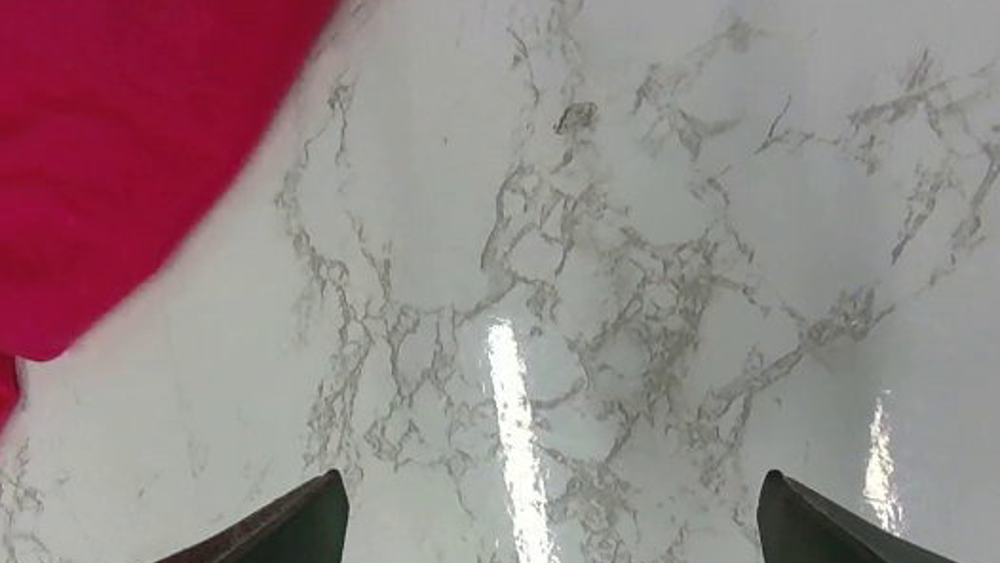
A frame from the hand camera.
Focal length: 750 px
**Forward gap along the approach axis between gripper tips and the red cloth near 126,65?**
around 166 millimetres

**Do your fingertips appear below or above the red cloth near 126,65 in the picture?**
below

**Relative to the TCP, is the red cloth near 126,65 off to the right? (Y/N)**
N

